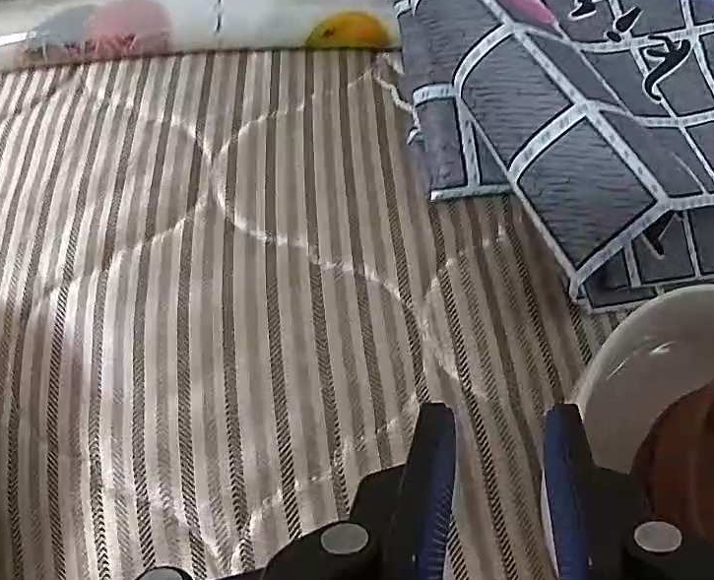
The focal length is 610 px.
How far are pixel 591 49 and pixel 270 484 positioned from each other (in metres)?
0.21

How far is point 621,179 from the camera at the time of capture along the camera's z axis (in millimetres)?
168

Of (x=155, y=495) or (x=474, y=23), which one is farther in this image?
(x=474, y=23)

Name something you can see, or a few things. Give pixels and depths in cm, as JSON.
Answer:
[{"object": "fruit-print cloth", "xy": [112, 28], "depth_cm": 24.3}, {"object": "folded grey checked cloth", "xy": [656, 97], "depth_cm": 22.6}]

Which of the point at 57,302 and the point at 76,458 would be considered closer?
the point at 76,458

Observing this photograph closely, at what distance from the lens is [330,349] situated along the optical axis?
0.20 meters

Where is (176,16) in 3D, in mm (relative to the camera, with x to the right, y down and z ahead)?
(-86, -119, 245)

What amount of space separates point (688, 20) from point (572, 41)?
7.4cm

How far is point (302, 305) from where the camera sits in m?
0.21

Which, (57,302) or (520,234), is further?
(520,234)

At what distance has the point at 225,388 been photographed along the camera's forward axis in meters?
0.20

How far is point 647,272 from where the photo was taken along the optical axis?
0.22 meters

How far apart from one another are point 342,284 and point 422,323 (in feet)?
0.10

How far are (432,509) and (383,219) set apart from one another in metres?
0.16

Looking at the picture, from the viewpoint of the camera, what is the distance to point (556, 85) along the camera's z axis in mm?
182

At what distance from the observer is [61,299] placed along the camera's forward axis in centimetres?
20.5

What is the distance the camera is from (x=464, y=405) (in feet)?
0.65

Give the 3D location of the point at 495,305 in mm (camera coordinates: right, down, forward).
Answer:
(51, 6, 217)
